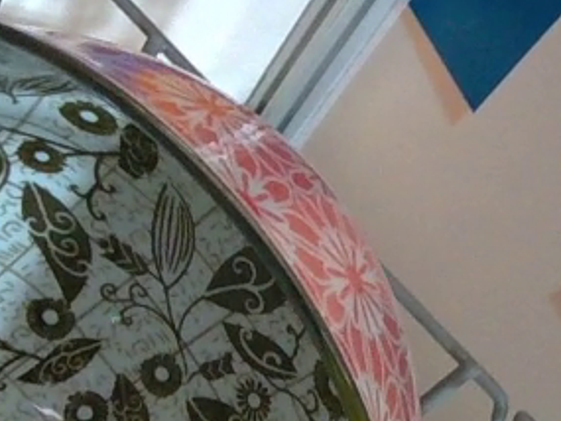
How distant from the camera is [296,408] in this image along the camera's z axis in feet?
0.458

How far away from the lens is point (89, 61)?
8.7cm

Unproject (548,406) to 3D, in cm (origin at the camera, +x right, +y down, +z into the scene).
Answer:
(13.3, 9.8, 37.0)

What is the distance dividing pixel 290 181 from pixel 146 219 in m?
0.063

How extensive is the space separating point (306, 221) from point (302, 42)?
0.456 meters

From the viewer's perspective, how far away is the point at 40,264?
0.506 ft

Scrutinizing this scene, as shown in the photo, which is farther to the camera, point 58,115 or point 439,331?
point 439,331

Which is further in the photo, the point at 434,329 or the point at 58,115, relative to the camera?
the point at 434,329

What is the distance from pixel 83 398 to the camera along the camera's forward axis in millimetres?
160

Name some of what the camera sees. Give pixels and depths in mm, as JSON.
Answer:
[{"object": "leaf bowl", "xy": [10, 333], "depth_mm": 157}]

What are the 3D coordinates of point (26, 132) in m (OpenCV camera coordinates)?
(-0.043, -0.013, 0.138)

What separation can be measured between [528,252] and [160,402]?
28.0 cm

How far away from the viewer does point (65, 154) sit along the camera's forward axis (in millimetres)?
141

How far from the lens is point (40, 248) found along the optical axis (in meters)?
0.153

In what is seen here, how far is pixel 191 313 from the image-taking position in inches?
5.97

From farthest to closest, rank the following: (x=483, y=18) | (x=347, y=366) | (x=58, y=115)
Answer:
(x=483, y=18), (x=58, y=115), (x=347, y=366)

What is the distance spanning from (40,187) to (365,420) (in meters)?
0.090

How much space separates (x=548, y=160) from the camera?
38.7 centimetres
